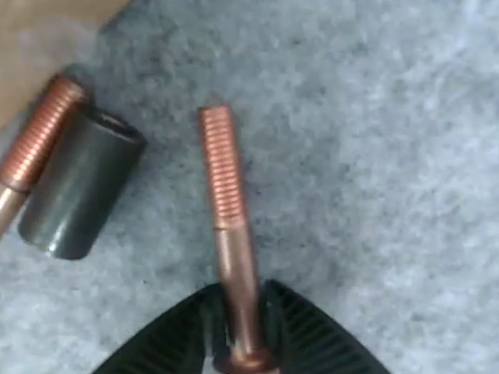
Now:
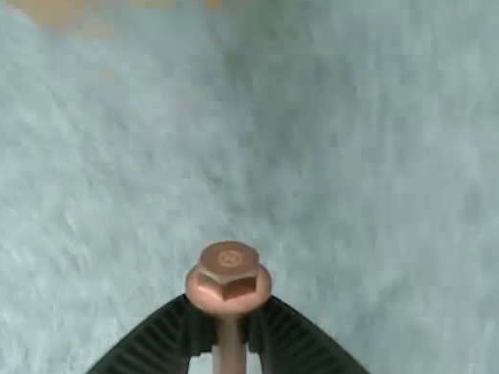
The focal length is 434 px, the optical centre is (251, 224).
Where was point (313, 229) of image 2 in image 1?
out of view
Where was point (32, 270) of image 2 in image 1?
out of view
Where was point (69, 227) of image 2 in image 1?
out of view
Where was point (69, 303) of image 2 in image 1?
out of view
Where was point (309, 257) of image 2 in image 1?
out of view
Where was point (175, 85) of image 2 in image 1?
out of view
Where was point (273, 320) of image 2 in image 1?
on the gripper
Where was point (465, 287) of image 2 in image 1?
out of view
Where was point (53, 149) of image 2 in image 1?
out of view
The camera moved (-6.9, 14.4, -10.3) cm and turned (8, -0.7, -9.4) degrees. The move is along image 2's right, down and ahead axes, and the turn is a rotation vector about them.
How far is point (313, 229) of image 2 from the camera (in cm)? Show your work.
Match in image 1: out of view, so can't triangulate
Depth by eye ≈ 23.7 cm
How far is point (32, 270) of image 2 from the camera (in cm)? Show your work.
Match in image 1: out of view, so can't triangulate
Depth by eye ≈ 25.0 cm
